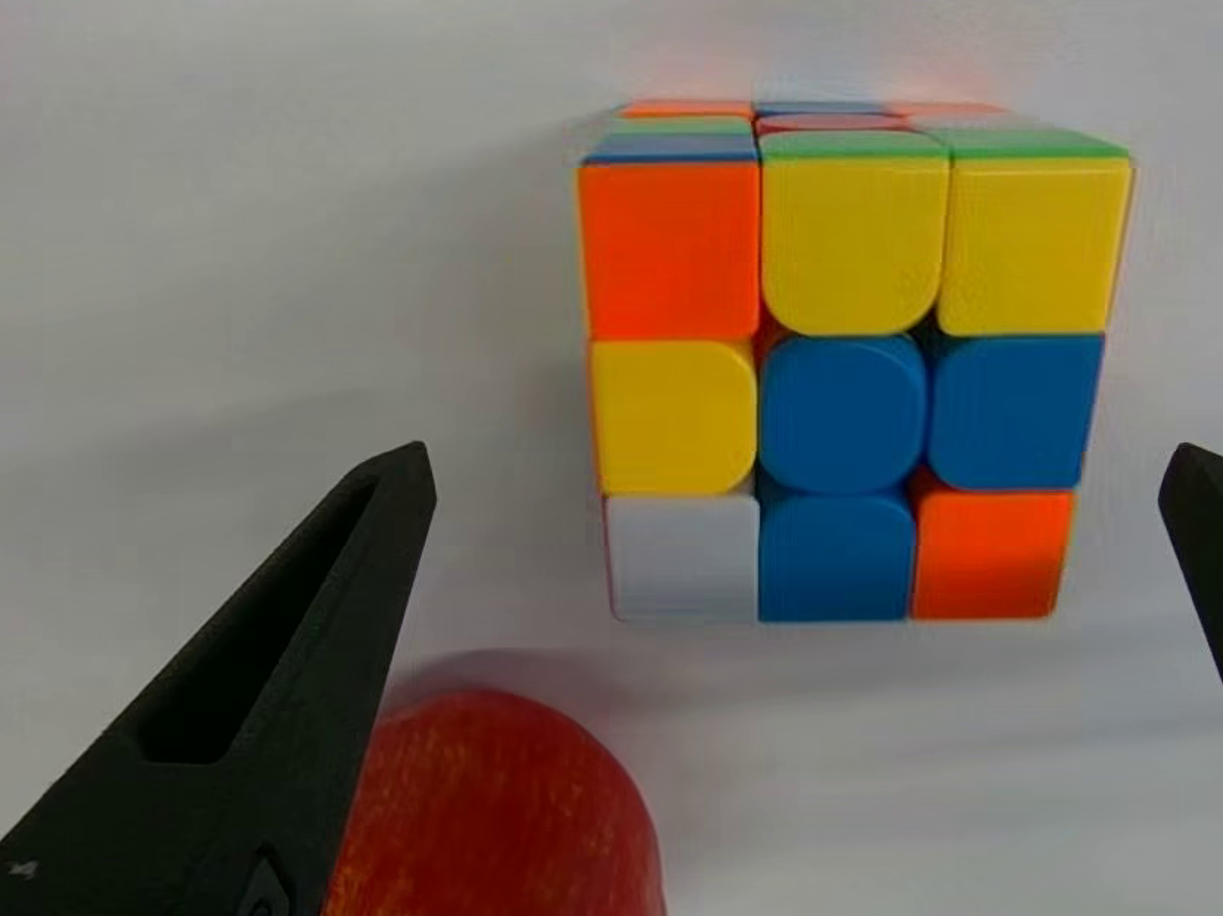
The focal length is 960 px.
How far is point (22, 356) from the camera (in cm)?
20.1
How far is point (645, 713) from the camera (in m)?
0.24
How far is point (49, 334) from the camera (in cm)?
19.9
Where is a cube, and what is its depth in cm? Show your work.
Position in the image: (846, 369)
Endpoints: (761, 415), (925, 415)
Size in pixels = 925 - 761 = 164 px
Physical size ~ 2.4 cm
Depth = focal length * physical size / size in pixels = 960 * 2.4 / 164 = 14.0 cm
